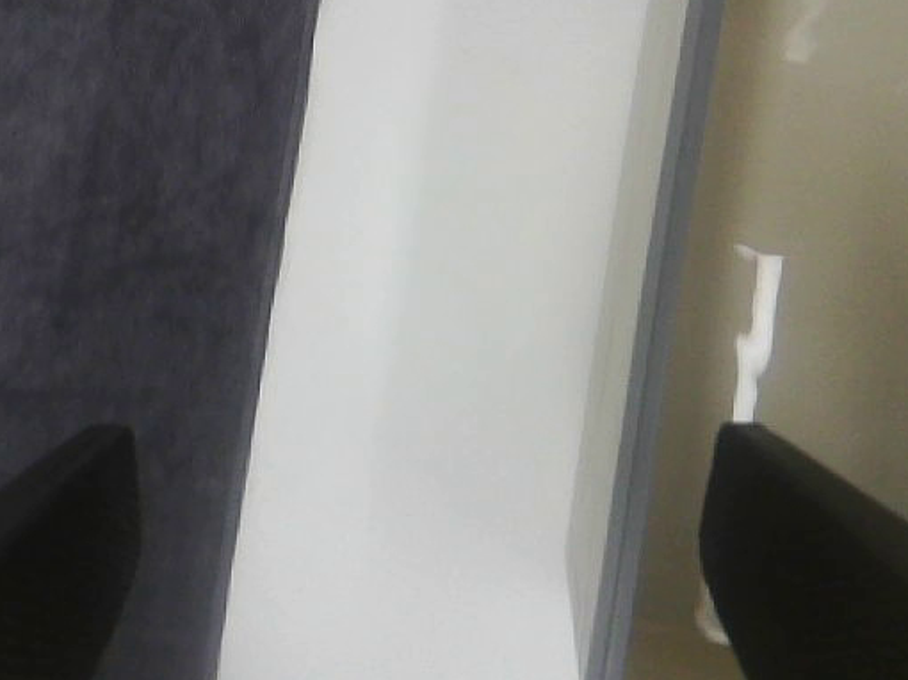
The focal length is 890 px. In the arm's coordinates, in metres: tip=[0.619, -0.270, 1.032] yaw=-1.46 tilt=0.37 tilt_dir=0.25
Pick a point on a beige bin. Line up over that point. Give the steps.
Beige bin: at (850, 218)
Going straight down, the gripper lands at: (438, 326)
Error right in the picture ≈ 0.189 m
Error up in the picture ≈ 0.052 m
Picture right, in the arm's axes = (cos(yaw), sin(yaw)) = (cos(-1.46), sin(-1.46)) = (0.111, -0.994)
Picture up, in the arm's axes = (-sin(yaw), cos(yaw)) = (0.994, 0.111)
Move = error right · picture right + error up · picture up = 0.189 · (0.111, -0.994) + 0.052 · (0.994, 0.111) = (0.073, -0.182) m
Goal = tip + move = (0.619, -0.270) + (0.073, -0.182) = (0.692, -0.452) m
Length of the move = √(0.073² + (-0.182)²) = 0.196 m
Lined up to begin with (within 0.02 m)? 0.196 ≥ 0.02, so no
